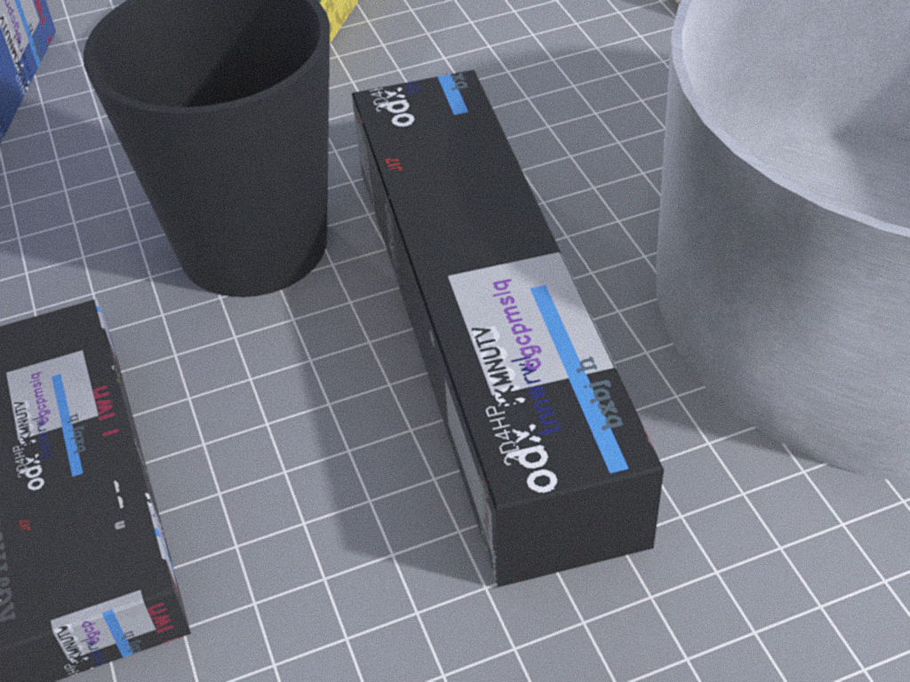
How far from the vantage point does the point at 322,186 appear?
41.5 centimetres

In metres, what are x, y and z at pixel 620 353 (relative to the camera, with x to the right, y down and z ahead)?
(0.054, 0.004, 0.403)

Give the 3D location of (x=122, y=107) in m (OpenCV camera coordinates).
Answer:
(-0.099, -0.069, 0.364)

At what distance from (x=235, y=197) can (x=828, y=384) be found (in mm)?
188

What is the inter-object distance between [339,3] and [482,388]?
253mm

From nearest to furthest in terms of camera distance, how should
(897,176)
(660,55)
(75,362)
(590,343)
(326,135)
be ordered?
(590,343) → (75,362) → (326,135) → (897,176) → (660,55)

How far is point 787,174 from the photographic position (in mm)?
454

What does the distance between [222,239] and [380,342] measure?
0.204ft

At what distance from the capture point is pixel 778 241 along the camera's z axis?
324 mm

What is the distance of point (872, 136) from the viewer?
46.7cm

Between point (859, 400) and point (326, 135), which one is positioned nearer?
point (859, 400)

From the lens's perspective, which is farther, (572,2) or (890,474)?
(572,2)

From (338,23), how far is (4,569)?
29.5 centimetres

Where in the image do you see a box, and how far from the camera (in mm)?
(505, 336), 357 mm

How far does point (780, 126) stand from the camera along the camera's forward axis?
0.458 meters

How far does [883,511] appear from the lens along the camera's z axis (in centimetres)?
35.6

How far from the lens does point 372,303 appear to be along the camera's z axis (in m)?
0.424

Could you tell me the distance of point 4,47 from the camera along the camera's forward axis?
0.496 metres
